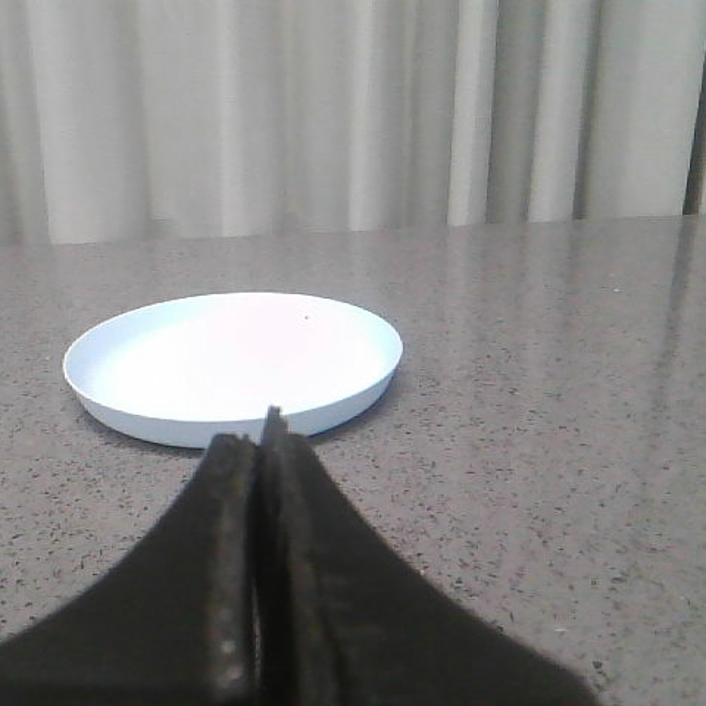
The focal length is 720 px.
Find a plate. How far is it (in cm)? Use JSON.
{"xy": [233, 361], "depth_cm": 43.0}
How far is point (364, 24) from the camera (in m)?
0.68
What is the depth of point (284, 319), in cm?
47.5
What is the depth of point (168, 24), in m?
0.69
